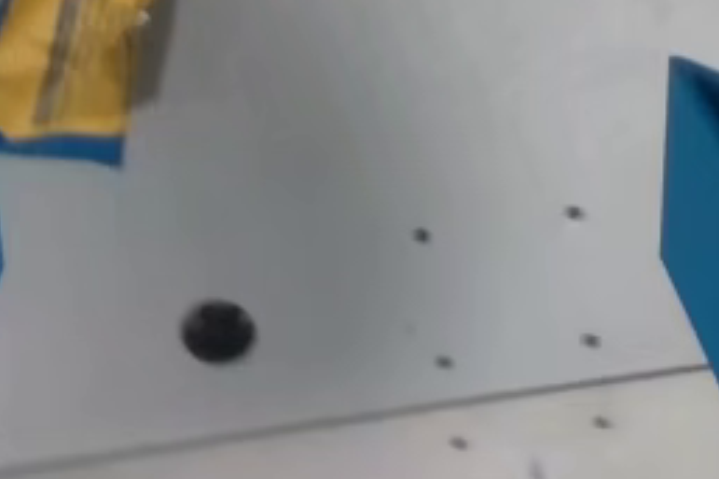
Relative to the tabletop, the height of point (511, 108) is 0 cm.
